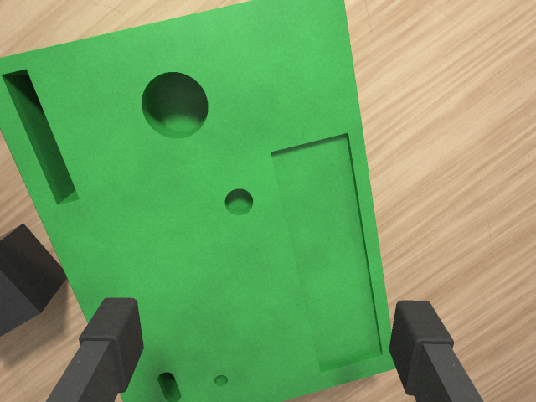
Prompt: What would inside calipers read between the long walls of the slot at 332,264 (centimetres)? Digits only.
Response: 3.9

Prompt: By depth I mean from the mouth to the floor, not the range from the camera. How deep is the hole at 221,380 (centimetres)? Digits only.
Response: 0.4

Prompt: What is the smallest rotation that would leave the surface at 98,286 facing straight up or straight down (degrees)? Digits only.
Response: 0

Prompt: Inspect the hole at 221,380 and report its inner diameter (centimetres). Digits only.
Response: 0.8

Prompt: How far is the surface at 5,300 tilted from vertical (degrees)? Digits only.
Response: 90

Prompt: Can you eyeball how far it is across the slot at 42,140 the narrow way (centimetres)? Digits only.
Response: 1.1

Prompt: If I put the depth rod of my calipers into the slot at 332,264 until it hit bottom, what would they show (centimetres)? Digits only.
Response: 0.4

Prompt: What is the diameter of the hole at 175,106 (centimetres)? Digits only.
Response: 2.9

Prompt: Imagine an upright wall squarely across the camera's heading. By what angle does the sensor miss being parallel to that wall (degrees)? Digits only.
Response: 71

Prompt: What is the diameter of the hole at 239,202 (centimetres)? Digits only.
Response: 1.4

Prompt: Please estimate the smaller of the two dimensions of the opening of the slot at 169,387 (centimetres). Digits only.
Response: 0.9

